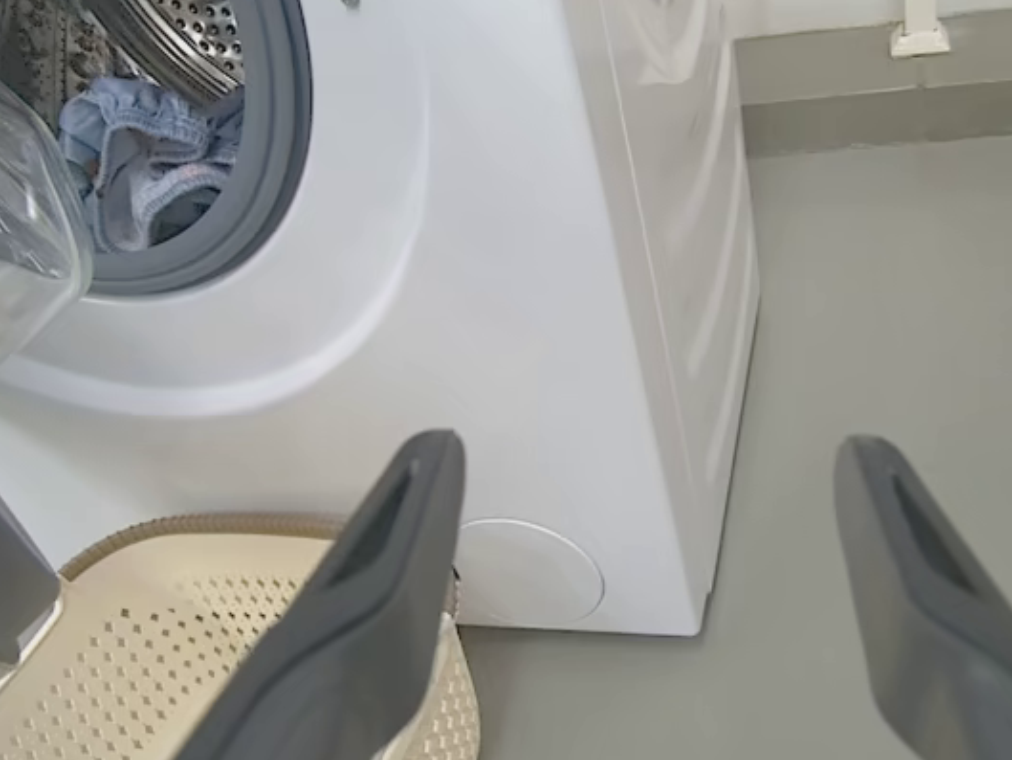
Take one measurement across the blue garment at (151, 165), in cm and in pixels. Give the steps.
Real size ≈ 8.6 cm
Opposite edges: (151, 83), (151, 242)
Size in the image = 242 - 83 = 159 px
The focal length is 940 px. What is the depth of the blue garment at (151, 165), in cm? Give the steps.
Depth = focal length · real size / size in the image = 940 · 8.6 / 159 = 50.8 cm
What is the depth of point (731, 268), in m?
0.714
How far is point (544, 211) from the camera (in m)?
0.420
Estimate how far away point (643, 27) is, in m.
0.474
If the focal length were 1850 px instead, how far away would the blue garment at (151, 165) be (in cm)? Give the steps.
Depth = focal length · real size / size in the image = 1850 · 8.6 / 159 = 100.1 cm
